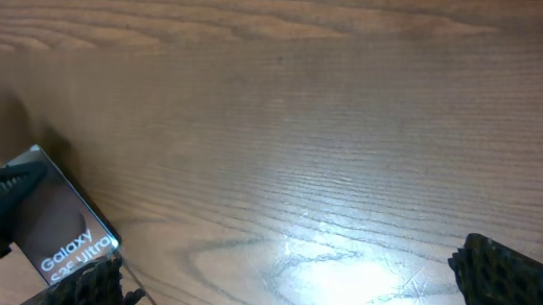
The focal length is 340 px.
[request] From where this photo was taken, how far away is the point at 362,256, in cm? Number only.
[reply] 28.4
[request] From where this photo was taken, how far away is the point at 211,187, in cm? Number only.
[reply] 33.3
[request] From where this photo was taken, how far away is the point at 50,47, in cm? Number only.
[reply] 39.5
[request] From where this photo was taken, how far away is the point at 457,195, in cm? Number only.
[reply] 25.2
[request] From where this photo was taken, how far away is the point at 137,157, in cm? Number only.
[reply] 36.5
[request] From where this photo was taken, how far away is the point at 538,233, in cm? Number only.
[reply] 23.5
